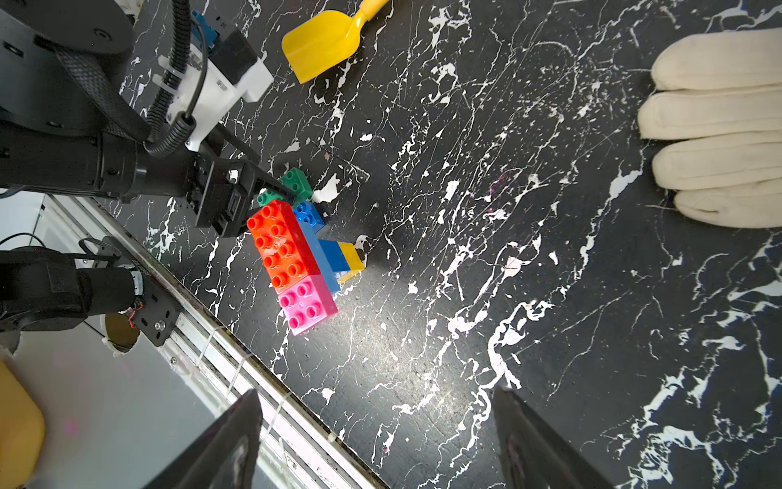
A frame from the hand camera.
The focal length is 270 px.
Looking at the red brick at <279, 245> and the pink brick at <306, 307>, the one closer to the robot's fingers is the pink brick.
With respect to the fingers, the yellow toy shovel at <330, 42> is located on the left.
Projected onto the approach axis, the distance from the fingertips to the yellow toy shovel at <330, 42> comes to 0.316 metres.
In the tool frame, the up-or-down offset from the tool line to the yellow toy shovel at <330, 42> is 0.145 metres up.
